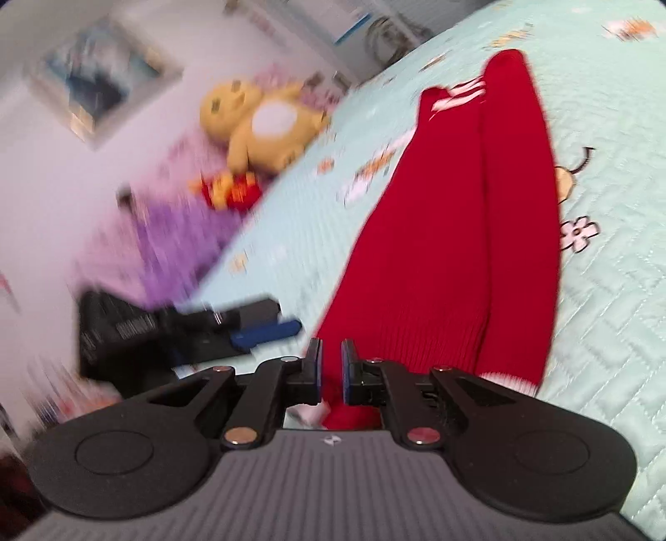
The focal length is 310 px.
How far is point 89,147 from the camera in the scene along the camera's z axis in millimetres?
1132

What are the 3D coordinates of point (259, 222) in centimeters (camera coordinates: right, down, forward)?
(-24.7, -16.0, 98.7)

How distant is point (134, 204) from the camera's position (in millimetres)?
1151

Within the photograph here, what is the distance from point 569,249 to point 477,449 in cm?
17.2

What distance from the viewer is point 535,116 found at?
23.6cm

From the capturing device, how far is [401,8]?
1.639 m

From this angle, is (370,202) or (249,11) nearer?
(370,202)

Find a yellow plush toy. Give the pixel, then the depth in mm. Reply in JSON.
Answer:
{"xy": [258, 121], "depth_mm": 1297}

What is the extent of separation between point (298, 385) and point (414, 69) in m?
1.092

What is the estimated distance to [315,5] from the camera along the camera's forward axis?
182.1 centimetres

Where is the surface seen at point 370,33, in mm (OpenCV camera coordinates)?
(277, -1892, 1919)

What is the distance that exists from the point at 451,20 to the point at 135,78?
7.069 feet

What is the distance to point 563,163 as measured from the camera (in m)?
0.196

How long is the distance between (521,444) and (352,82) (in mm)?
2817

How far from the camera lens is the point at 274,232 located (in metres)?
0.764

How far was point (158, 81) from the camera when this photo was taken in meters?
1.373

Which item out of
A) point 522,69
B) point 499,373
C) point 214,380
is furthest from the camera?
point 522,69

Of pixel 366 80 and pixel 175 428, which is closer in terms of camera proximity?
pixel 175 428
